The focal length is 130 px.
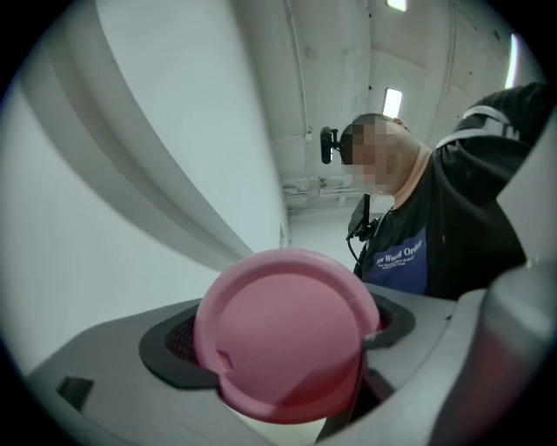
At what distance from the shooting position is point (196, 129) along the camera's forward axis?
33.2 centimetres

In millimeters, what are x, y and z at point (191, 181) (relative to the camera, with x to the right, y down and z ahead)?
(-263, -118, 333)

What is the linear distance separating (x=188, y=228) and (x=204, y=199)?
0.204 meters

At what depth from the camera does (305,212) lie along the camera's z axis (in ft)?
10.081

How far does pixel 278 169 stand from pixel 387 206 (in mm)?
2414

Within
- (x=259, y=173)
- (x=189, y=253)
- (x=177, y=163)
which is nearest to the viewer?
(x=177, y=163)

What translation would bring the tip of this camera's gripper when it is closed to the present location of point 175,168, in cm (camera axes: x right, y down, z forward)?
(-29.8, -20.0, 18.0)

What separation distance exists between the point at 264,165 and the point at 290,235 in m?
1.813

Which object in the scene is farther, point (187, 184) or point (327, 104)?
point (327, 104)

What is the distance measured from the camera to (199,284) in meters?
0.527

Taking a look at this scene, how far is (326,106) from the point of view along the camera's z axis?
1.445 m

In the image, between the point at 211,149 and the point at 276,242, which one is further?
the point at 276,242

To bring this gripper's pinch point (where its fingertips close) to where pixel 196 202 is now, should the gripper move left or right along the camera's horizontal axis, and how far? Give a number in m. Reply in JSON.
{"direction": "left", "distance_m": 0.308}

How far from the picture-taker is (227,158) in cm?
54.5

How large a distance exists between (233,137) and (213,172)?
30.3 centimetres

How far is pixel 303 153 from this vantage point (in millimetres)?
1890

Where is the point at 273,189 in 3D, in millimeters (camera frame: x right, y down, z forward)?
(-89, -401, 1586)

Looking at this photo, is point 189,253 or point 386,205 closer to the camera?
point 189,253

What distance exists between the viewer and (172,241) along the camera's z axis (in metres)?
0.416

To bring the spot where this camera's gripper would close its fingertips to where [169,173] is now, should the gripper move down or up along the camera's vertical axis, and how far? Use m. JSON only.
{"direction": "up", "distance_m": 0.195}

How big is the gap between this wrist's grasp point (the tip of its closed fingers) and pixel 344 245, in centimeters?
274.9

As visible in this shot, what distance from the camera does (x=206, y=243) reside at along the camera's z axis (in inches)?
24.31

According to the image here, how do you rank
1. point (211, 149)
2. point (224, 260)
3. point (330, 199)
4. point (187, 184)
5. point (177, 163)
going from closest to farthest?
point (177, 163)
point (187, 184)
point (211, 149)
point (224, 260)
point (330, 199)

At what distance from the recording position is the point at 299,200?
2774 millimetres

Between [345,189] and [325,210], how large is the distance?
0.691 m

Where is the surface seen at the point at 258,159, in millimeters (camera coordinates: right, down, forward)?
(-189, -514, 1017)

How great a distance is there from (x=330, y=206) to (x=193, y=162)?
3.066 m
